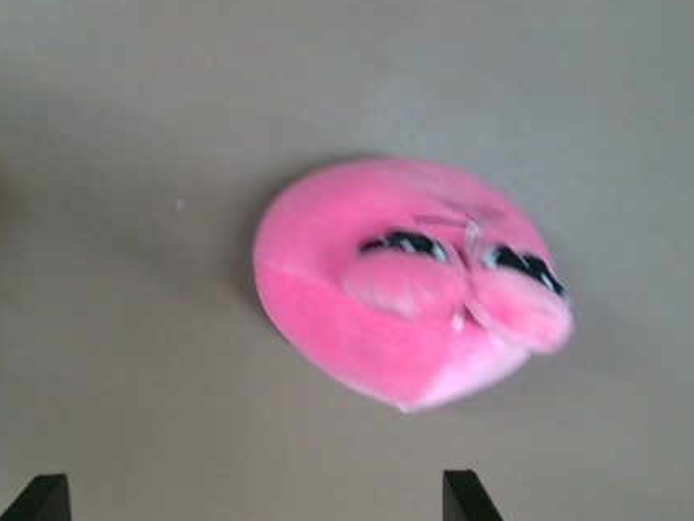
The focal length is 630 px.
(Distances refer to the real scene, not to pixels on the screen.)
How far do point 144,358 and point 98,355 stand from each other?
0.117 feet

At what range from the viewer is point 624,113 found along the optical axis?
1.533 ft

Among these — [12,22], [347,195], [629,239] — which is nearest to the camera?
[347,195]

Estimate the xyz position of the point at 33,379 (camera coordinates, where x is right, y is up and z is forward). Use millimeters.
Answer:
(-245, -93, 476)

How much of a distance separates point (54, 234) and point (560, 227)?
0.378 m

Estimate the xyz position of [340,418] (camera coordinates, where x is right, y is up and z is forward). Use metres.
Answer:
(-0.006, -0.123, 0.495)

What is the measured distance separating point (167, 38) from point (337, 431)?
322 mm

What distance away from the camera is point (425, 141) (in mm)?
463

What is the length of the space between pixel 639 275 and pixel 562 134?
121mm

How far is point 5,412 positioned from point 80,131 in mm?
229

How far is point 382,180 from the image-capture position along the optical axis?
1.214 ft

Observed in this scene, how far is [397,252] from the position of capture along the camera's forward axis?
0.299 m

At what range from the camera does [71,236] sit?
46.0 cm

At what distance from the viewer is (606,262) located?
1.591 feet

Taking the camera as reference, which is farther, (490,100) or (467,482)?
(490,100)

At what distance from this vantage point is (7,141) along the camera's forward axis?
44.6 cm

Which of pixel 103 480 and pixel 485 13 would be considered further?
pixel 103 480

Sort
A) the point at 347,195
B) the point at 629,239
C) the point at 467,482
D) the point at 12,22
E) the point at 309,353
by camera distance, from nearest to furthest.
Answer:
the point at 467,482
the point at 347,195
the point at 309,353
the point at 12,22
the point at 629,239

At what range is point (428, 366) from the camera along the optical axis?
1.149ft

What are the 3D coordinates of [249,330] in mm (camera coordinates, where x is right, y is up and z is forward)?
(-75, -54, 480)

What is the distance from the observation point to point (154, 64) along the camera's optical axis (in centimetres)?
44.4

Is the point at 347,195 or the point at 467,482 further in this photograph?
the point at 347,195

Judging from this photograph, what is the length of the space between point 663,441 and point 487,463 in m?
0.138
